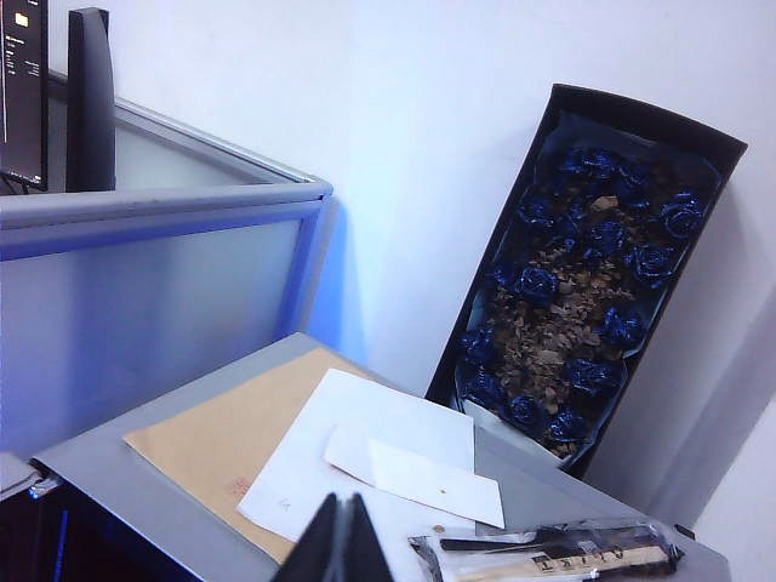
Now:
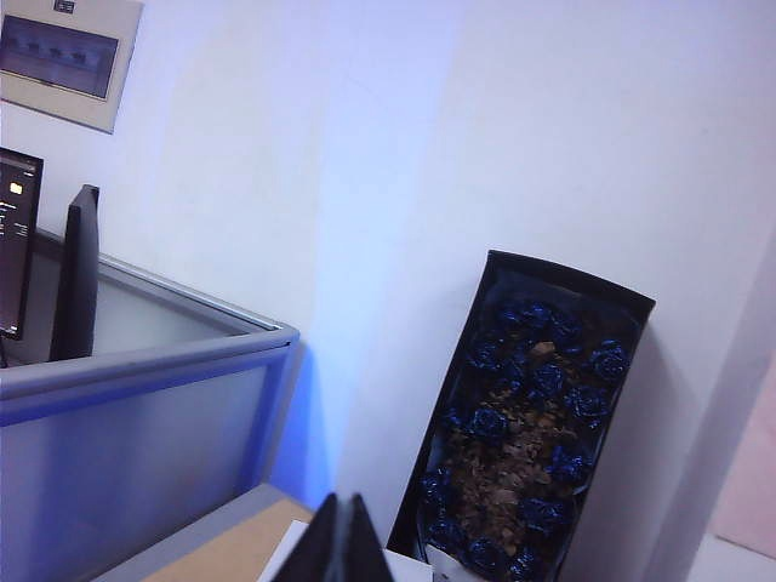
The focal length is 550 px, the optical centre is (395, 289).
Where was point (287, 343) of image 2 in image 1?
[320, 197]
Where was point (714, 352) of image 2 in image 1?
out of view
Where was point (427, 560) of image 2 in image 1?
[465, 413]
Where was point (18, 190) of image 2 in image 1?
[24, 22]
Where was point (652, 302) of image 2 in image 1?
[743, 146]
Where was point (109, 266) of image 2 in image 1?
[128, 111]
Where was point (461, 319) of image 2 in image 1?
[511, 173]
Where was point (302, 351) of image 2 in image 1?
[336, 207]
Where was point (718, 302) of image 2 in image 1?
out of view
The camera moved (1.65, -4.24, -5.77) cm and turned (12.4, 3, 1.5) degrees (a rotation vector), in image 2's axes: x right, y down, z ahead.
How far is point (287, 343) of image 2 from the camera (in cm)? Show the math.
Same point in image 1: (320, 197)
Lens distortion: small
Without the rotation = (320, 197) rotated by (-12.4, -3, -1.5) degrees = (291, 319)
Parallax in y = 319 - 343 = -24 px
Pixels from centre = 319 - 289 = 30 px
Depth = (focal length · move down - pixels from centre · move ahead) / parallax = (550 · (-4.24) - 30 · (-5.77)) / (-24) = (-2332 - (-173.1)) / (-24) = -2158.9 / (-24) = 90.0 cm
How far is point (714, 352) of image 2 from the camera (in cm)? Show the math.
Same point in image 1: out of view, so can't triangulate
Depth by eye ≈ 73.2 cm
